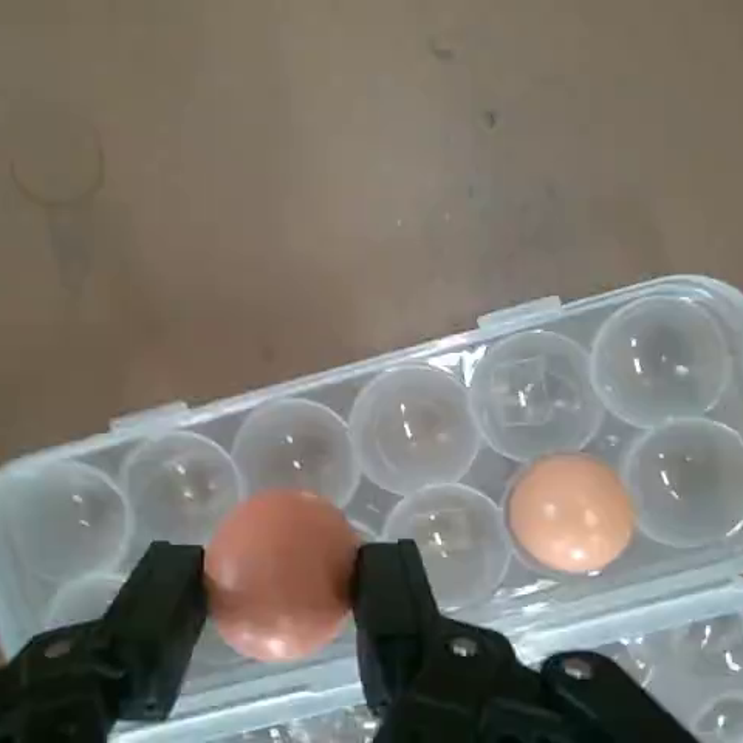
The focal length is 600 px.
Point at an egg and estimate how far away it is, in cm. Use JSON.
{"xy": [280, 553], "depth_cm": 12.4}
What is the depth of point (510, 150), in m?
0.248
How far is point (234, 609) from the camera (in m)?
0.123
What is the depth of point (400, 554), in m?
0.128
